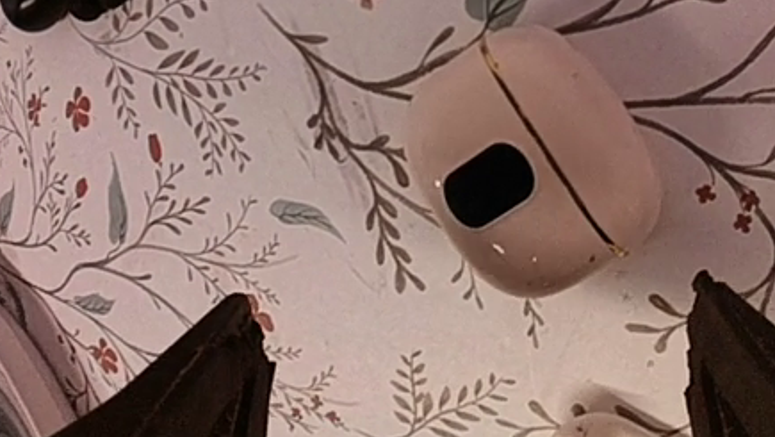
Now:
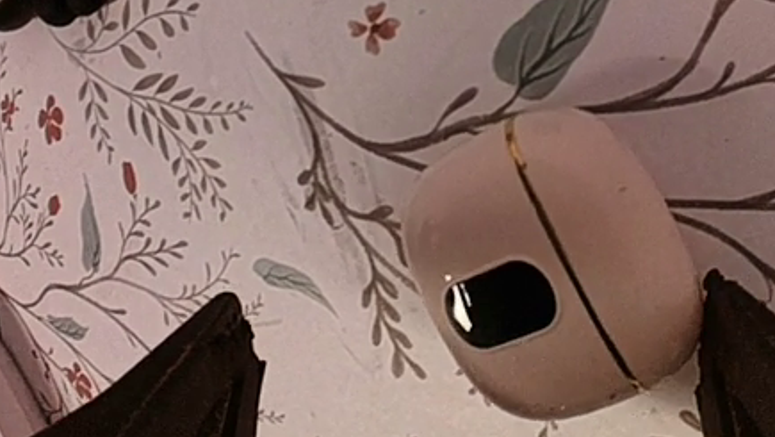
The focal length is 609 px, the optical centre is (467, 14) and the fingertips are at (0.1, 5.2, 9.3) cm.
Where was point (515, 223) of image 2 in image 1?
[494, 114]
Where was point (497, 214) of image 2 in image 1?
[479, 110]
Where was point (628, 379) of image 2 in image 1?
[603, 241]
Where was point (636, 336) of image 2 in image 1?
[606, 203]
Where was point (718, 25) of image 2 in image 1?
out of view
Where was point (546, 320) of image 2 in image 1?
[526, 191]
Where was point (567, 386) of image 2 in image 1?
[550, 253]
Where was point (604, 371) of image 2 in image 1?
[582, 235]
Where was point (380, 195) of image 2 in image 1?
[378, 127]
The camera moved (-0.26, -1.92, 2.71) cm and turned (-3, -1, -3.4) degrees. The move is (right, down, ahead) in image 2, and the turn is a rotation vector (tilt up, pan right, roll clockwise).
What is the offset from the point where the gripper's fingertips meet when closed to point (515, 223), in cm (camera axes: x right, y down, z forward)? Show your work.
In image 1: (494, 114)
Lens distortion: small
Without the rotation = (494, 114) rotated by (3, 1, 3.4) degrees = (499, 83)
Shift in y = 83 - 223 = -140 px
Pixels from centre = 83 - 14 = 69 px
Depth = (focal length · move down - pixels from centre · move ahead) / shift = (609 · (-1.92) - 69 · 2.71) / (-140) = (-1169.28 - 186.99) / (-140) = -1356.27 / (-140) = 9.7 cm
Right of the camera ≈ 0.8 cm
Down from the camera ≈ 3.5 cm
From the fingertips = (right, down, depth) - fingertips = (0.8, 3.5, 9.7) - (0.1, 5.2, 9.3) = (0.7, -1.7, 0.4) cm
If I closed now, would that point be between the fingertips? maybe
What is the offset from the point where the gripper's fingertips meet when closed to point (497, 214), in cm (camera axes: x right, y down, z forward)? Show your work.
In image 1: (479, 110)
Lens distortion: small
Without the rotation = (479, 110) rotated by (3, 1, 3.4) degrees = (485, 78)
Shift in y = 78 - 214 = -136 px
Pixels from centre = 78 - 14 = 64 px
Depth = (focal length · move down - pixels from centre · move ahead) / shift = (609 · (-1.92) - 64 · 2.71) / (-136) = (-1169.28 - 173.44) / (-136) = -1342.72 / (-136) = 9.9 cm
Right of the camera ≈ 0.5 cm
Down from the camera ≈ 3.4 cm
From the fingertips = (right, down, depth) - fingertips = (0.5, 3.4, 9.9) - (0.1, 5.2, 9.3) = (0.4, -1.8, 0.6) cm
If I closed now, would that point be between the fingertips? maybe
